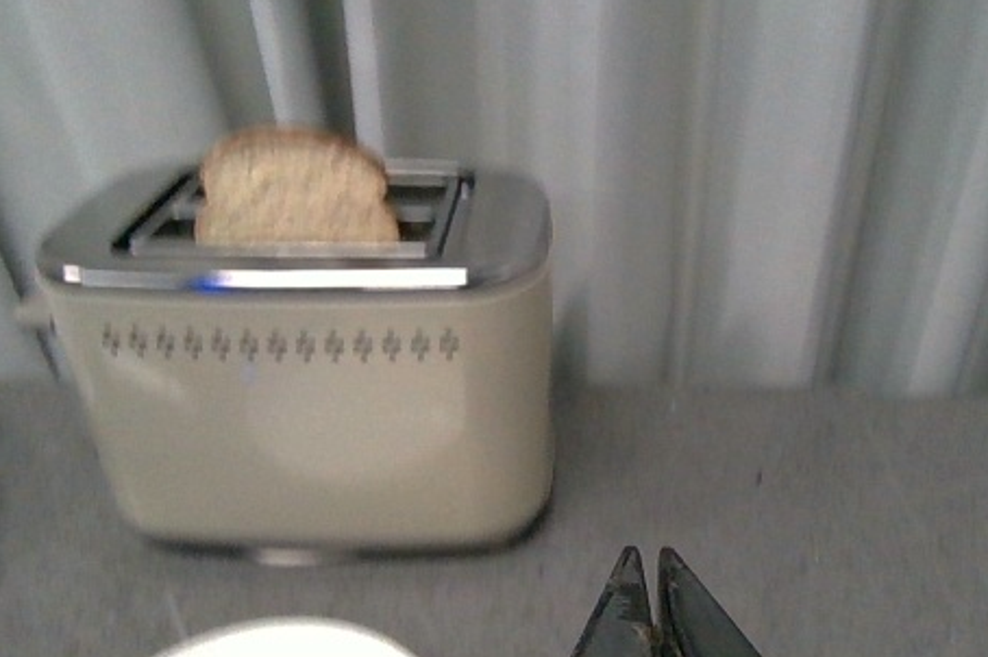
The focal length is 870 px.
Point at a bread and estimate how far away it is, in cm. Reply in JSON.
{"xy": [279, 181], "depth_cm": 43.2}
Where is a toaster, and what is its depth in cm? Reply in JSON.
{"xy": [283, 399], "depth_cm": 42.4}
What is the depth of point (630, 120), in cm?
56.9
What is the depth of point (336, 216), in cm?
43.5
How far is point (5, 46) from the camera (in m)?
0.551
